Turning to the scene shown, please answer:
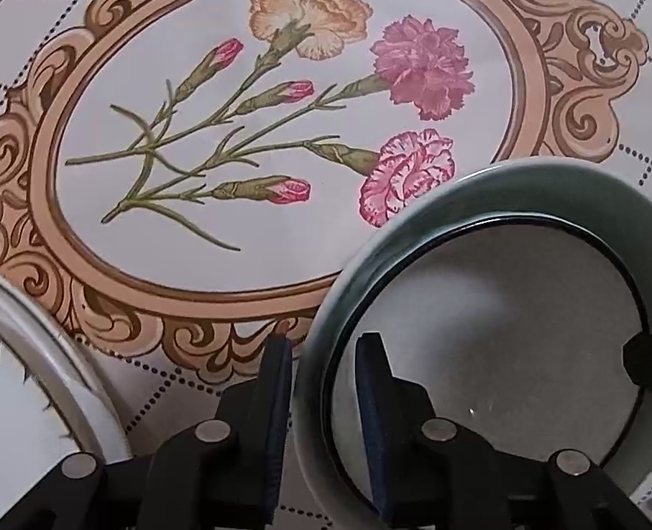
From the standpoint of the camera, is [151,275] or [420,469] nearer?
[420,469]

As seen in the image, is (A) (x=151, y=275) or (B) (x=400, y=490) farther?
(A) (x=151, y=275)

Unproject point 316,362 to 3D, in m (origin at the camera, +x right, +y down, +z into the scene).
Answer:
(-0.002, 0.027, 0.118)

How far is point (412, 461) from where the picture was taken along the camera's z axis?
2.96 inches

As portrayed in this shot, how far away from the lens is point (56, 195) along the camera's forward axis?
0.19 meters

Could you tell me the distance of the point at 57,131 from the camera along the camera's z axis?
0.600 feet

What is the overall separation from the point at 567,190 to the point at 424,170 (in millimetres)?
78

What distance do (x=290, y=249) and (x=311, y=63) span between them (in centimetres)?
8.2

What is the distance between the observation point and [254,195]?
0.19 m

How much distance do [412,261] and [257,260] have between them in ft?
0.29

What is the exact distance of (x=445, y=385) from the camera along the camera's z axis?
14.0 cm

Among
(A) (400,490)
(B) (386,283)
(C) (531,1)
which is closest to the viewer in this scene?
(A) (400,490)

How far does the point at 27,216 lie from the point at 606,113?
0.980 ft

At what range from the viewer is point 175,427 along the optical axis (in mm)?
203

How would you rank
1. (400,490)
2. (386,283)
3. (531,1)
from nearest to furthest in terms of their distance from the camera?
(400,490), (386,283), (531,1)

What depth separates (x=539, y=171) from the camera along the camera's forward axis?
109 mm

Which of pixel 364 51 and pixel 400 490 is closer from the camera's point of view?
pixel 400 490

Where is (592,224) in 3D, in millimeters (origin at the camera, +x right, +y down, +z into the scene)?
(84, -11, 121)

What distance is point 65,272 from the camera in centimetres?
19.3

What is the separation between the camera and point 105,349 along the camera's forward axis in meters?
0.20

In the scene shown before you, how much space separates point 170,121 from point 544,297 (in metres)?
0.17

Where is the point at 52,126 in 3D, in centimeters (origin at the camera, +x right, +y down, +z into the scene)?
(-13.8, -6.7, 18.2)

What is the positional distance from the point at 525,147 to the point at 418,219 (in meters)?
0.10
